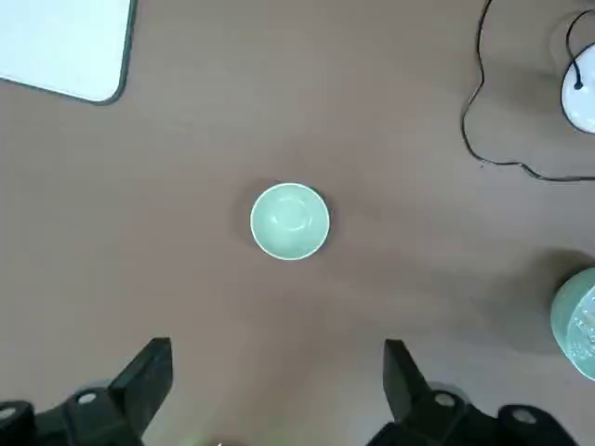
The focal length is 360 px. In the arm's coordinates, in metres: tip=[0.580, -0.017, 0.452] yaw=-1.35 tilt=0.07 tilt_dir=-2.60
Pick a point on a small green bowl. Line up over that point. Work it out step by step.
Small green bowl: at (290, 219)
Where the gripper would land: (292, 207)
Gap right in the picture: about -0.003 m
Gap up in the picture: about -0.020 m
Picture right, in the arm's axes = (cos(yaw), sin(yaw)) = (cos(-1.35), sin(-1.35)) = (0.219, -0.976)
Picture up, in the arm's axes = (-sin(yaw), cos(yaw)) = (0.976, 0.219)
Move = gap right * picture right + gap up * picture up = -0.003 * (0.219, -0.976) + (-0.020) * (0.976, 0.219) = (-0.020, -0.001) m
Target = tip + move = (0.580, -0.017) + (-0.020, -0.001) = (0.560, -0.018) m
Length of the move = sqrt((-0.020)^2 + (-0.001)^2) = 0.02002 m
Already lined up (within 0.02 m)? 0.02002 >= 0.02, so no
